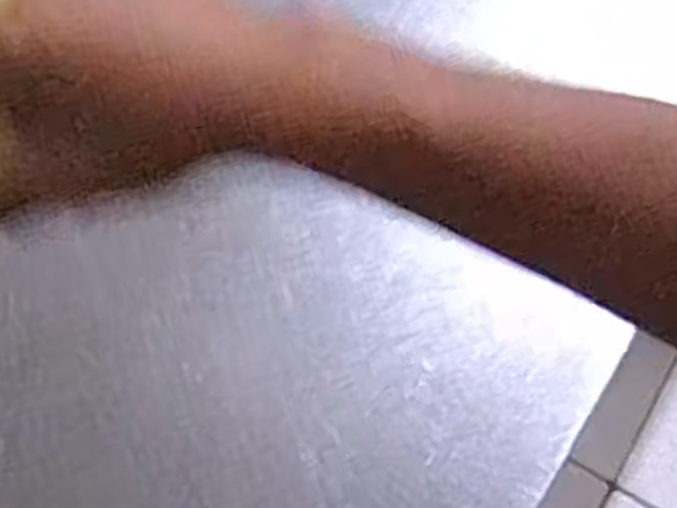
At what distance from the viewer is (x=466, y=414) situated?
565 millimetres

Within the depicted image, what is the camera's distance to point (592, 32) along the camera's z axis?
0.70 meters

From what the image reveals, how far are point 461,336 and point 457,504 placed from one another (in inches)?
3.93

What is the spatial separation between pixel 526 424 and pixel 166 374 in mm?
215

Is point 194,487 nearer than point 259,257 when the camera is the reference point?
Yes

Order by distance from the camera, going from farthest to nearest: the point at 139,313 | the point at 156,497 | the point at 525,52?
1. the point at 525,52
2. the point at 139,313
3. the point at 156,497

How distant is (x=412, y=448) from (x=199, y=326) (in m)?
0.15

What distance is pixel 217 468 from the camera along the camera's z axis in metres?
0.56

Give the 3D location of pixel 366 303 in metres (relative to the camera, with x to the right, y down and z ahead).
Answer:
(0.018, 0.031, 0.595)

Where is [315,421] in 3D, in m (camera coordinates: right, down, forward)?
(-0.013, 0.098, 0.568)

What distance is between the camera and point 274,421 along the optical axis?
0.57 m

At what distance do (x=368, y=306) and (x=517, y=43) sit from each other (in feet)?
0.81

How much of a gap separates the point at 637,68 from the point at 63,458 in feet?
1.55

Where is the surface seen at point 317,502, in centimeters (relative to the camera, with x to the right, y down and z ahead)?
(-1.1, 14.1, 55.3)

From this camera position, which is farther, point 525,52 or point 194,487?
point 525,52

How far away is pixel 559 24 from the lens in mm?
707

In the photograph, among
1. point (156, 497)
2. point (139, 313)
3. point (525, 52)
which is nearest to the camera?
point (156, 497)

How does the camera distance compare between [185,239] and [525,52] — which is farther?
[525,52]

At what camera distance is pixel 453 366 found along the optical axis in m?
0.58

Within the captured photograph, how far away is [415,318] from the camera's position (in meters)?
0.59

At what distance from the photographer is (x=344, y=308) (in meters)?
0.59

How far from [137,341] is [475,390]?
0.675 ft

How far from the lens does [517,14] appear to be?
0.72 meters
